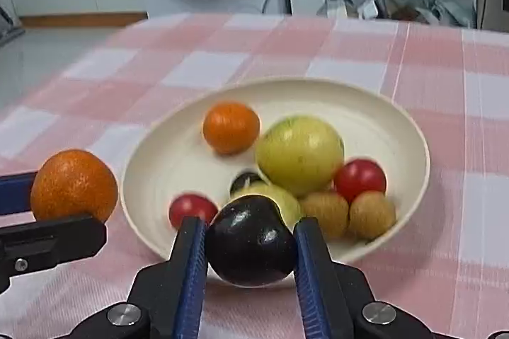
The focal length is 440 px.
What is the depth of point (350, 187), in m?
0.229
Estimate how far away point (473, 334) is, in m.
0.167
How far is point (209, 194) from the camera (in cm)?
27.8
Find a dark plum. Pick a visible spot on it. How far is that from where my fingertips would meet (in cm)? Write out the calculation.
Where the fingertips would meet: at (251, 245), depth ~ 12.9 cm
Dark plum: at (253, 240), depth ~ 11.1 cm
Ahead = object depth - fingertip depth = 11.1 - 12.9 = -1.8 cm
Right of the fingertips ~ 0.0 cm
Down from the fingertips ~ -0.6 cm
Distance = sqrt(ahead**2 + right**2 + down**2) = sqrt((-1.8)**2 + 0.0**2 + (-0.6)**2) = 1.9 cm
